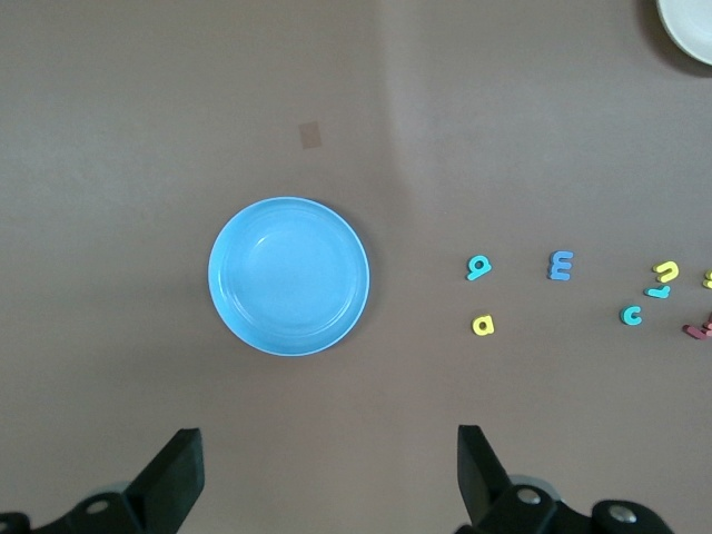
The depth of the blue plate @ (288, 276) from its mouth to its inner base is 0.020 meters.
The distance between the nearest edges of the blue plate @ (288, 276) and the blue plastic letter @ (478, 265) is 0.126 meters.
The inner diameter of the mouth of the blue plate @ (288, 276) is 0.187 meters.
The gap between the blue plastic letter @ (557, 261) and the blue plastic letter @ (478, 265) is 0.073 meters.
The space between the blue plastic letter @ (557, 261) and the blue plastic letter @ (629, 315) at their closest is 0.081 meters.
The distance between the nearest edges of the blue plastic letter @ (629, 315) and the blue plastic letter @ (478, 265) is 0.177 meters.
